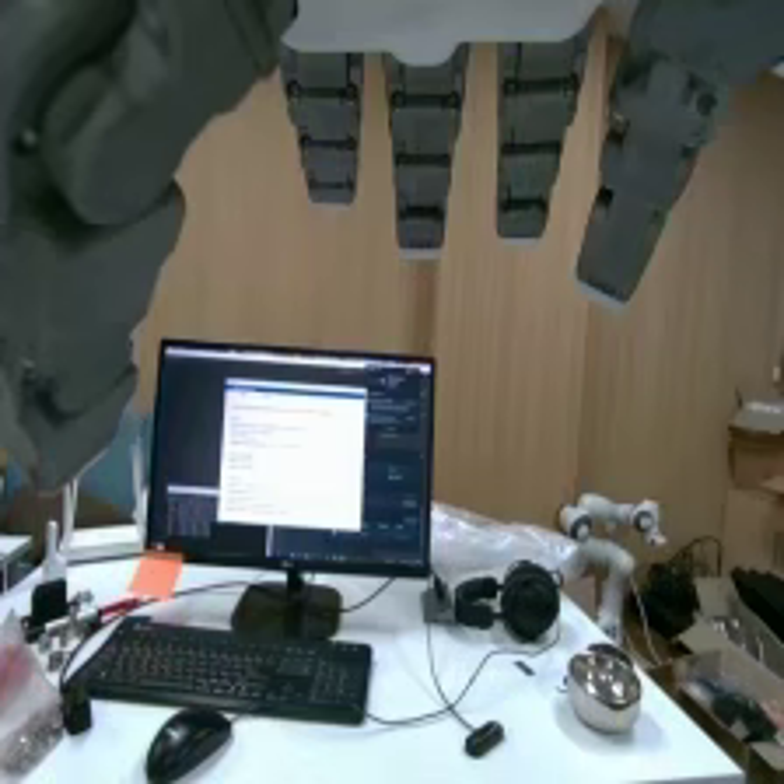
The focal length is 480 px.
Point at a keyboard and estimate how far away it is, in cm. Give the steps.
Location: (229, 670)
Edge pixels: (87, 657), (370, 681)
Span in the image = sqrt((370 - 87)**2 + (681 - 657)**2) = 284 px
Actual span ~ 44.6 cm
Depth = focal length * actual span / span in the image = 480 * 44.6 / 284 = 75.4 cm
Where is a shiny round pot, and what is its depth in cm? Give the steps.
Location: (603, 691)
Edge pixels: (568, 689), (638, 689)
Span in the image = 638 - 568 = 70 px
Actual span ~ 10.6 cm
Depth = focal length * actual span / span in the image = 480 * 10.6 / 70 = 72.7 cm
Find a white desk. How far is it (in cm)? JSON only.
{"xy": [411, 743], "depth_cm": 66.1}
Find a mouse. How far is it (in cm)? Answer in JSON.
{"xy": [187, 747], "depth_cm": 59.3}
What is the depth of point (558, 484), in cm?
256.9
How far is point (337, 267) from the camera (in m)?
2.550
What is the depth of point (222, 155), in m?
2.468
